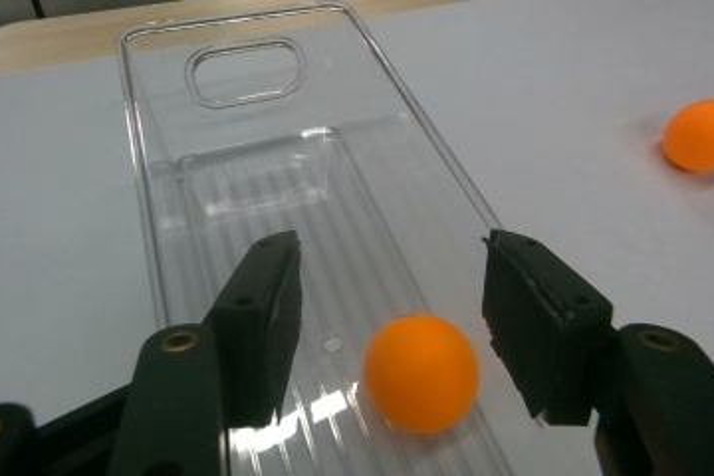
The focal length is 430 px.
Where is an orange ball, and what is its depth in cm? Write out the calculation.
Pixel: (419, 365)
Edges: (421, 314), (421, 431)
Size in pixels = 431 - 314 = 117 px
Actual size ≈ 3.9 cm
Depth = focal length × actual size / size in pixels = 430 × 3.9 / 117 = 14.3 cm
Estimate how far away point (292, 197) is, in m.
0.22
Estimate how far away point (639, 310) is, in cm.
20.1
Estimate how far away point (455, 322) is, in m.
0.19
